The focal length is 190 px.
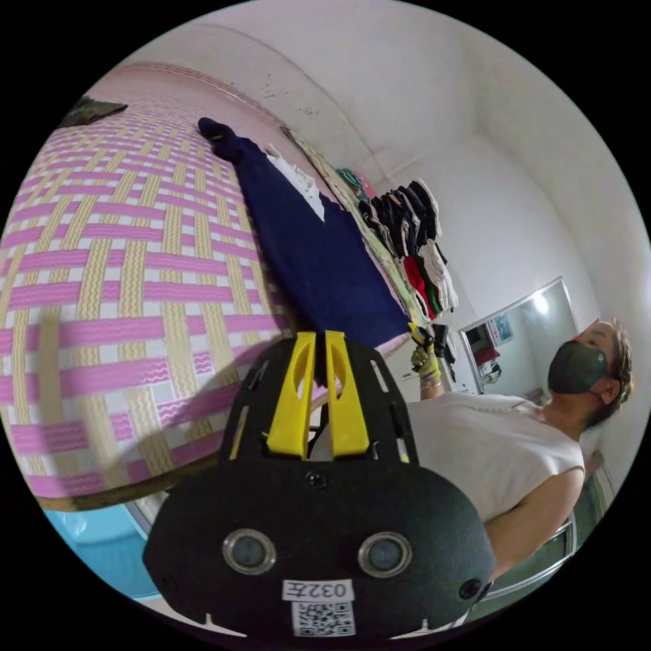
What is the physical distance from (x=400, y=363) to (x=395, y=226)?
1.412 meters

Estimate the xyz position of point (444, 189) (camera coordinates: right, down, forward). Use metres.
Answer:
(1.501, -1.846, 1.780)

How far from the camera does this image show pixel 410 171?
1948 mm

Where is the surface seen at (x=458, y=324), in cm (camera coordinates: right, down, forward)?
(159.0, -9.7, 201.7)

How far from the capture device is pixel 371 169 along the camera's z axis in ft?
6.343

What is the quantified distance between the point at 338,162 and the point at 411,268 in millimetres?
1830

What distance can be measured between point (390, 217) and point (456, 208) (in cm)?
160.9

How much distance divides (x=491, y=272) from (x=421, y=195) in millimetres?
1502

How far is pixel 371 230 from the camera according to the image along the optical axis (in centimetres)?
110.0

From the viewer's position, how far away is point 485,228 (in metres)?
1.623

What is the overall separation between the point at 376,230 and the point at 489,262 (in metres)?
1.710

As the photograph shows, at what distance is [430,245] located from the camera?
3.169 ft

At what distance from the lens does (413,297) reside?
3.233 feet

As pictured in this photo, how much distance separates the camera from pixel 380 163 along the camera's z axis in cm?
185.1

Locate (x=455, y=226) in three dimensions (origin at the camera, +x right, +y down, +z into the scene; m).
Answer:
(1.557, -1.302, 1.823)

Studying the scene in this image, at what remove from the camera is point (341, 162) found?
68.58 inches

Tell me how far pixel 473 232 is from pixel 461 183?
0.727 metres

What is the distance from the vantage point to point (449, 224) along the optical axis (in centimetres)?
185.4

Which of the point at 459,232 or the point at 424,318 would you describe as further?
the point at 459,232
